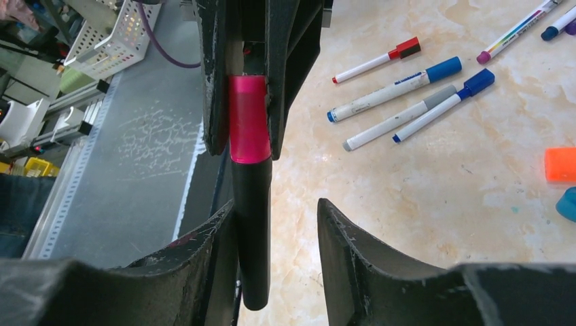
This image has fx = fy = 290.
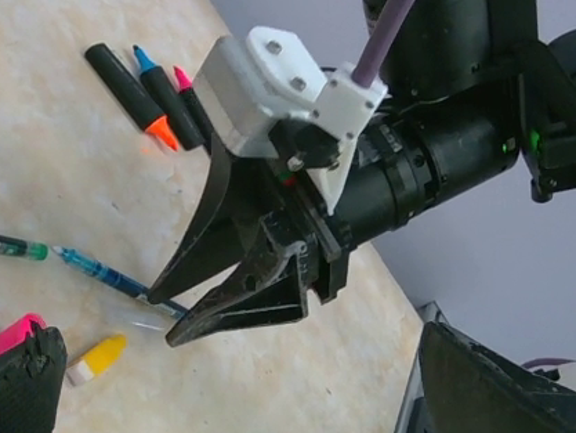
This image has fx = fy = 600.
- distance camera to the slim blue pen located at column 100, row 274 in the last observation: 34.6 cm
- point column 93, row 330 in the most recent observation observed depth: 32.7 cm
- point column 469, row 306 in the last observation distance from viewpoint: 80.9 cm
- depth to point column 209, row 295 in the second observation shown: 30.5 cm
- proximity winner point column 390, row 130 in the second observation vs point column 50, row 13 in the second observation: point column 390, row 130 in the second observation
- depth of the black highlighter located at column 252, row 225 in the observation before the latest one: 12.1 cm
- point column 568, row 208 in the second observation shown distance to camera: 73.3 cm
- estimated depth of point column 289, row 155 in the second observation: 21.5 cm
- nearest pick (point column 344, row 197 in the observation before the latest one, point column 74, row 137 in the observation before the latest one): point column 344, row 197 in the observation before the latest one
